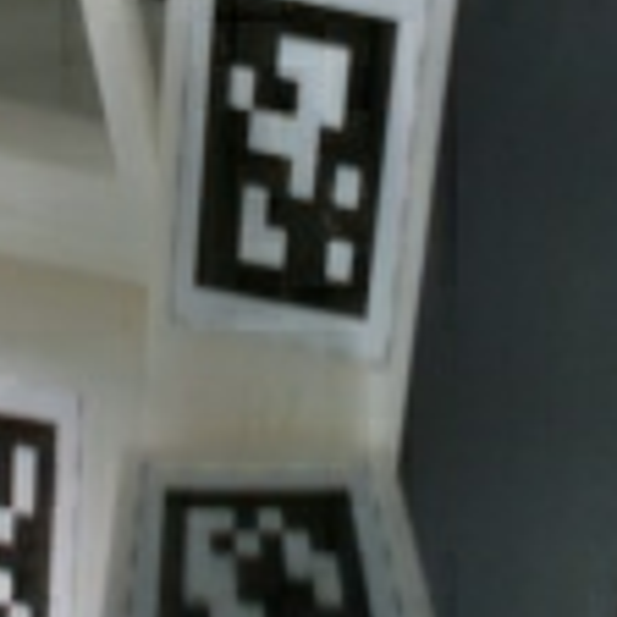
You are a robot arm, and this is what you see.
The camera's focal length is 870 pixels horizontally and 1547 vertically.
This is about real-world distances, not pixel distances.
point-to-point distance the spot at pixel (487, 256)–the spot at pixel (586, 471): 4cm
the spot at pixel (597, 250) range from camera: 21cm
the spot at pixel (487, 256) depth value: 21cm
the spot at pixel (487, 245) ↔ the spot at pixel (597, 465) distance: 4cm
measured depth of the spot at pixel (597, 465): 23cm
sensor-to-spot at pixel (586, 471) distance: 23cm
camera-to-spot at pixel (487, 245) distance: 21cm
